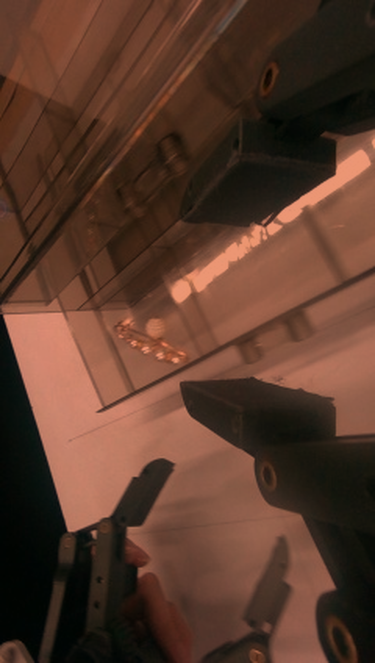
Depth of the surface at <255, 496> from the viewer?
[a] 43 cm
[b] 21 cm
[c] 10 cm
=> b
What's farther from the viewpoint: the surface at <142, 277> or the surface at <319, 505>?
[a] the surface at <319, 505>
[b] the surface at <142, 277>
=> b
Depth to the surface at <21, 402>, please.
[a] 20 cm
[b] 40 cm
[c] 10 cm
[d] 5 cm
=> b
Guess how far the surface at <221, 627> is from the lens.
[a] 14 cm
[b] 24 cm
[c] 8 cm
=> b
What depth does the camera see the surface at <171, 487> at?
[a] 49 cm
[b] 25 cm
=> b
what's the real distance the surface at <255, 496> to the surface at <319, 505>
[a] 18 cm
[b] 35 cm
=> a
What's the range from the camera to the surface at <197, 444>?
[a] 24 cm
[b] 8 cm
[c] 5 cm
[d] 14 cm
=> a
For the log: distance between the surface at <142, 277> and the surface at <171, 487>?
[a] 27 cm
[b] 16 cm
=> b
